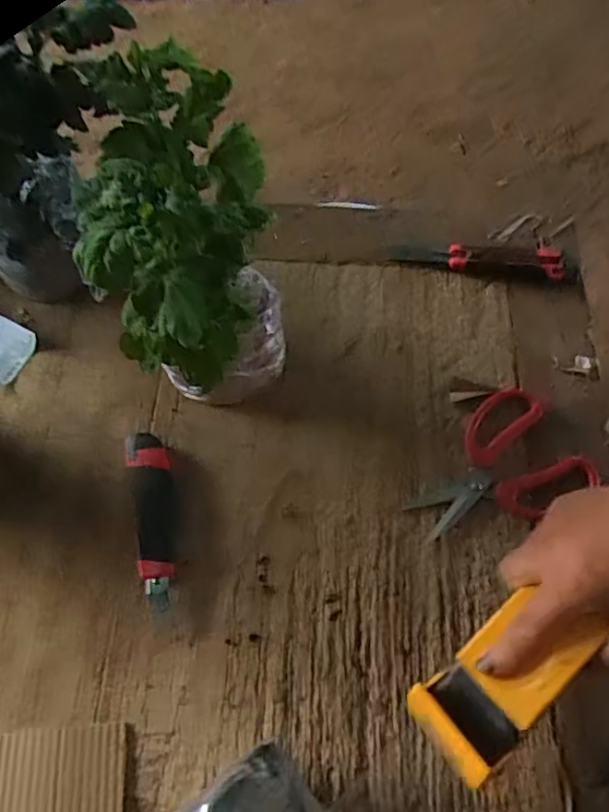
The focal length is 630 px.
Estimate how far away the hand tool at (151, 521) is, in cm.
57.4
